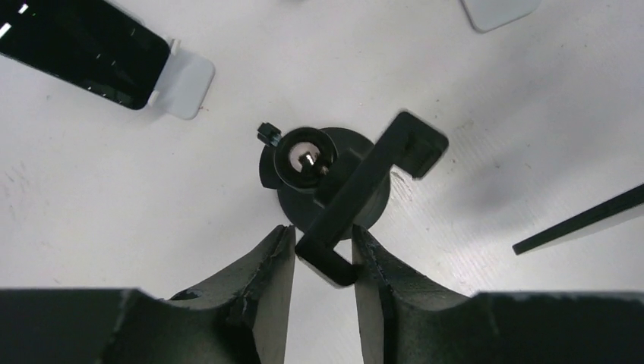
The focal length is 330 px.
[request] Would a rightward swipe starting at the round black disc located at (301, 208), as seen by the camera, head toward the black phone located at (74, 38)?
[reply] No.
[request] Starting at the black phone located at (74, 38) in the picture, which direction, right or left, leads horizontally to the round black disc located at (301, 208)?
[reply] Right.
